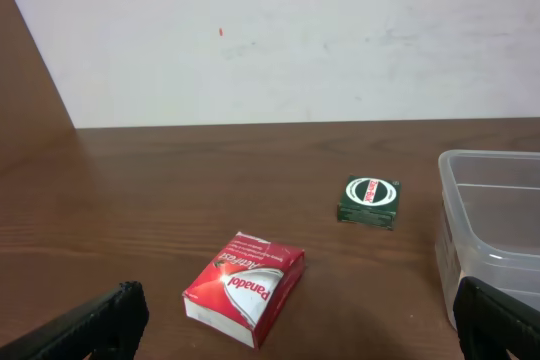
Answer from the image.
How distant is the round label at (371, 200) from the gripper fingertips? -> The distance from the fingertips to the round label at (371, 200) is 27.6 centimetres.
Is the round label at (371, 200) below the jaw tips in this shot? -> No.
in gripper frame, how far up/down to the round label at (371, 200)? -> For the arm to point straight at the round label at (371, 200), its up/down shift in the tool frame is 10.4 centimetres down.
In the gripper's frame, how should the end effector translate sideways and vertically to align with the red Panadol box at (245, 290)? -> To line the gripper up with the red Panadol box at (245, 290) in its own frame, it should move 3.7 centimetres left and 11.8 centimetres down.
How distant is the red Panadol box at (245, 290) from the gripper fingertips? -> The distance from the fingertips to the red Panadol box at (245, 290) is 17.2 centimetres.
